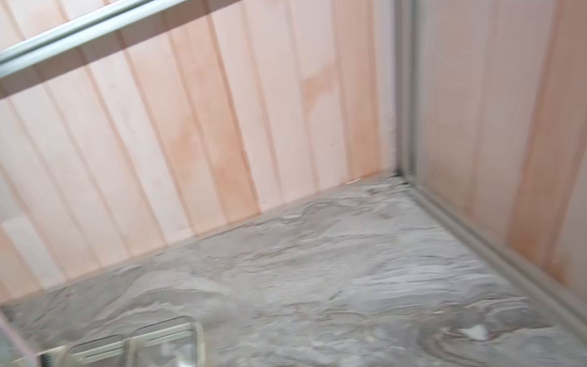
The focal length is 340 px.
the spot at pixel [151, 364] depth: 0.31 m
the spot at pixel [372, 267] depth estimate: 0.53 m
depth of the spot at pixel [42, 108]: 0.51 m
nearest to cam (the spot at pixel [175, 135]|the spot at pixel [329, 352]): the spot at pixel [329, 352]
